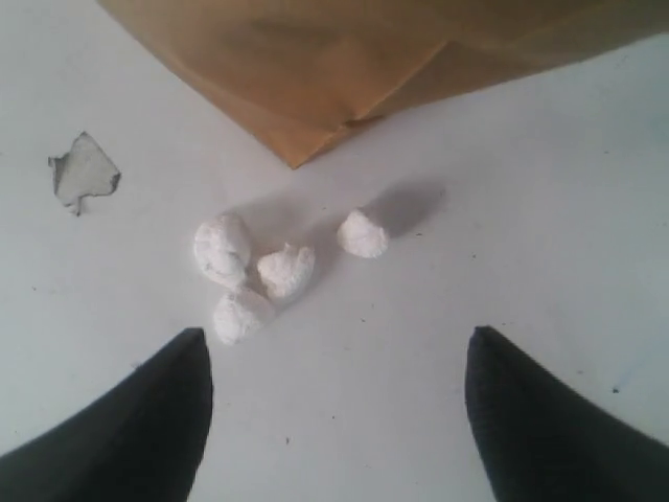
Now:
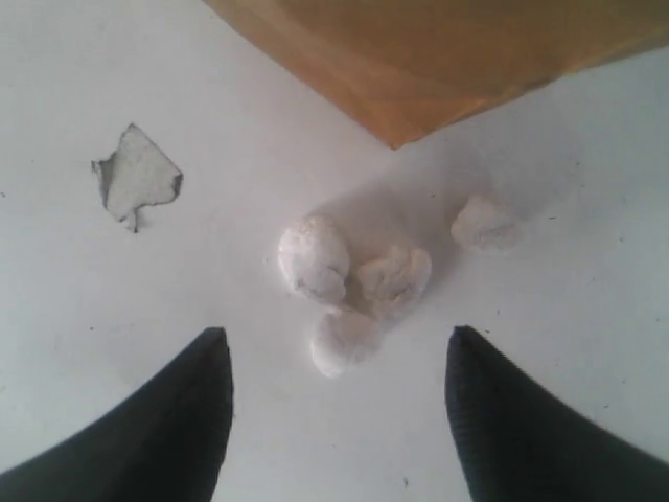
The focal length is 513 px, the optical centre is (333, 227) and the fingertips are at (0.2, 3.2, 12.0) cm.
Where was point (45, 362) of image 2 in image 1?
out of view
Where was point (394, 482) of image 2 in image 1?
[277, 439]
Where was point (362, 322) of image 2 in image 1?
[257, 301]
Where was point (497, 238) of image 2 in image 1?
[371, 246]
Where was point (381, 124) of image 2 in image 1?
[280, 149]
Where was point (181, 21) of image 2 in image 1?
[130, 57]
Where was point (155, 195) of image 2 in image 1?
[97, 188]
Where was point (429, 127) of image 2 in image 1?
[308, 153]
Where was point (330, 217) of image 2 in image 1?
[238, 216]
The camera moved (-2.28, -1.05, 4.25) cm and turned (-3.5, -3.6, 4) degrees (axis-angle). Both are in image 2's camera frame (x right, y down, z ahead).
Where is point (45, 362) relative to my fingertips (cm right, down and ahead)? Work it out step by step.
Same point in image 1: out of view, so can't triangulate
Depth ≈ 13.1 cm
Right of the camera = (x - centre x) · depth / focal length = (45 - 333) · 13.1 / 513 = -7.4 cm
Down from the camera = (y - centre y) · depth / focal length = (362 - 227) · 13.1 / 513 = 3.4 cm
Offset = (right, down, depth) - fingertips = (-7.4, 3.4, 13.1) - (0.2, 3.2, 12.0) = (-7.6, 0.2, 1.1) cm
If I closed now, would that point be between the fingertips? no
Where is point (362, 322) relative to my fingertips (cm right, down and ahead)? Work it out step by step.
Same point in image 1: (257, 301)
Lens distortion: small
With the camera's turn undone = (257, 301) rotated by (3.5, 3.6, -4) degrees = (294, 273)
Parallax in x = 294 - 362 = -68 px
Pixels from centre = 294 - 333 = -39 px
Depth = (focal length · move right - pixels from centre · move ahead) / parallax = (513 · (-2.28) - (-39) · 4.25) / (-68) = (-1169.64 - (-165.75)) / (-68) = -1003.89 / (-68) = 14.8 cm
Right of the camera = (x - centre x) · depth / focal length = (362 - 333) · 14.8 / 513 = 0.8 cm
Down from the camera = (y - centre y) · depth / focal length = (322 - 227) · 14.8 / 513 = 2.7 cm
Offset = (right, down, depth) - fingertips = (0.8, 2.7, 14.8) - (0.2, 3.2, 12.0) = (0.6, -0.5, 2.8) cm
If I closed now, would that point be between the fingertips? no
